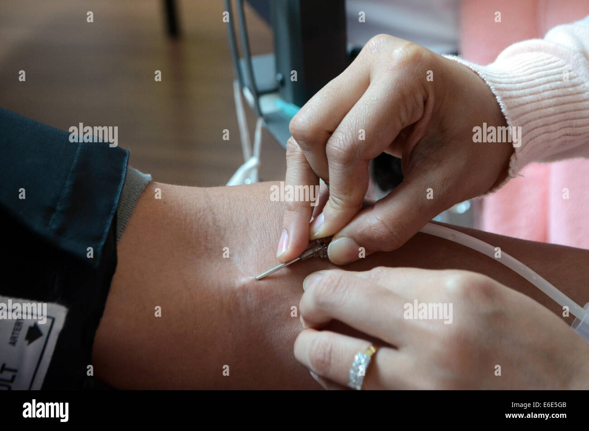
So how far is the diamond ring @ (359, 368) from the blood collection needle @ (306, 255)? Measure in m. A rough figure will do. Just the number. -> 0.08
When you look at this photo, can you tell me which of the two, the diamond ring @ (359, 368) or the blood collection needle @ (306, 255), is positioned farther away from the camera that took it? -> blood collection needle
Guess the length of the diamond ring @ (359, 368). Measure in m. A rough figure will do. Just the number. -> 0.02
